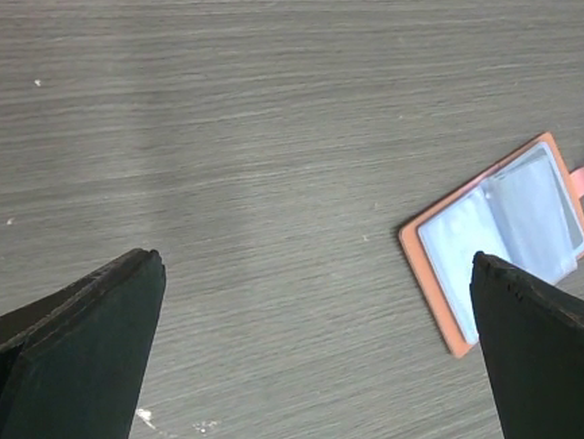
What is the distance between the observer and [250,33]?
314 mm

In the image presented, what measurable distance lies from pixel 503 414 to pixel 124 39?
0.26 metres

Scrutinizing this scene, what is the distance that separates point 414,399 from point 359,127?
0.19 m

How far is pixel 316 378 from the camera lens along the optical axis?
1.107 feet

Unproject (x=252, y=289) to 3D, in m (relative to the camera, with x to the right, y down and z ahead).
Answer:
(-0.023, 0.042, 0.321)

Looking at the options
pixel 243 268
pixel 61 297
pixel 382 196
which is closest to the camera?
pixel 61 297

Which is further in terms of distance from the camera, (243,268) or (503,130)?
(503,130)

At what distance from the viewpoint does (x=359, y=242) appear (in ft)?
1.13

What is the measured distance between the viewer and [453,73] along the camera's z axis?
364 mm

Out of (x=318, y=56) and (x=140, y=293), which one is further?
(x=318, y=56)

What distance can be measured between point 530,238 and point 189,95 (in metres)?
0.26

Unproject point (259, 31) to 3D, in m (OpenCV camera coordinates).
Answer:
(-0.019, -0.113, 0.316)

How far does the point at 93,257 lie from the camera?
29.0cm

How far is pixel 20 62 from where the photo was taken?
275mm

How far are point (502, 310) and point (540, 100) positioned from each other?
1.069ft

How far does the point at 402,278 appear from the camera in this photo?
35.6 cm

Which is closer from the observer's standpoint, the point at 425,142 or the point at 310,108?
the point at 310,108

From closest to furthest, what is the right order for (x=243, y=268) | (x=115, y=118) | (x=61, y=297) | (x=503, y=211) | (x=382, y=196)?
(x=61, y=297)
(x=115, y=118)
(x=243, y=268)
(x=382, y=196)
(x=503, y=211)

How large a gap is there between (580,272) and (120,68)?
368 mm

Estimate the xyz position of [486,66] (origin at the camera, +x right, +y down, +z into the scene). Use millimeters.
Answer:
(142, -111, 373)

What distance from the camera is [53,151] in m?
0.28

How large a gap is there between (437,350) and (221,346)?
6.01 inches

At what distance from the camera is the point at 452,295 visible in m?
0.36
